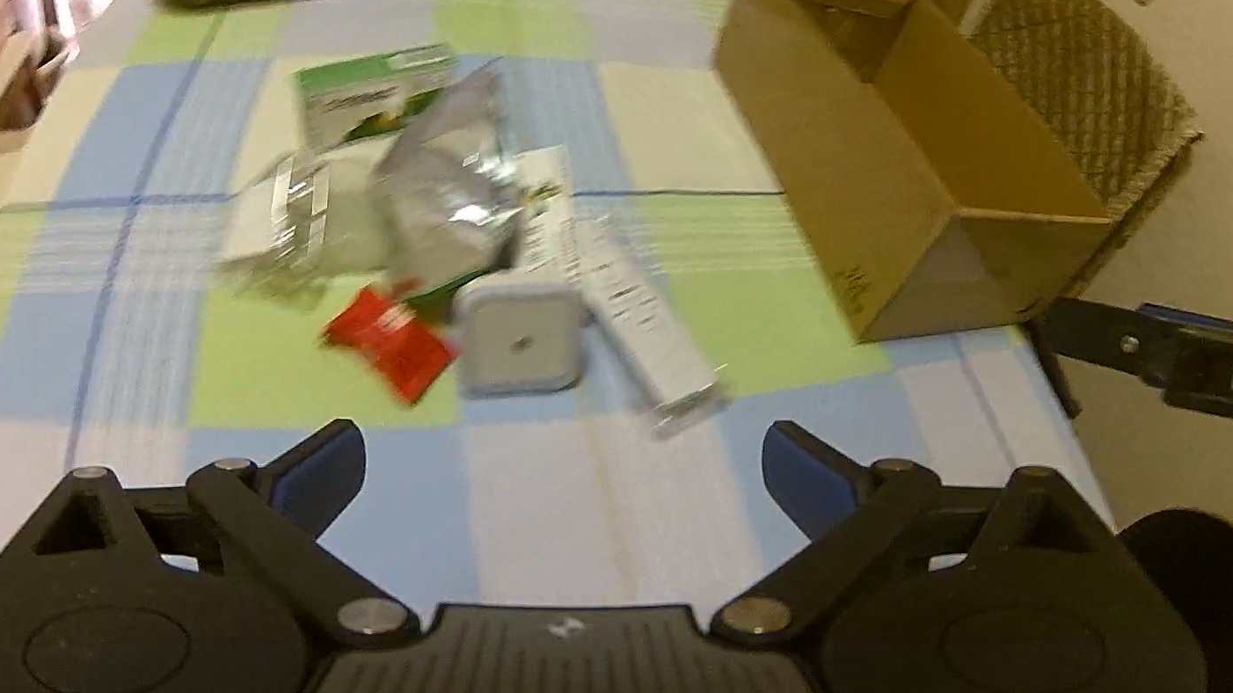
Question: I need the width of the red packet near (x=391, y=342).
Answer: Roughly 3.8 centimetres.

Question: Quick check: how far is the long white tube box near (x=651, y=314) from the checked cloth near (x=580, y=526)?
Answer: Roughly 13.4 centimetres.

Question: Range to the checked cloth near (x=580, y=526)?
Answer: Roughly 31.2 centimetres.

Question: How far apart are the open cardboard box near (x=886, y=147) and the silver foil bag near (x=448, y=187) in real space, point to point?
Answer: Roughly 27.3 centimetres.

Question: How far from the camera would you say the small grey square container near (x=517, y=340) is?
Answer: Roughly 33.4 centimetres.

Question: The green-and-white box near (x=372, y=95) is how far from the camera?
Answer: Roughly 43.7 centimetres.

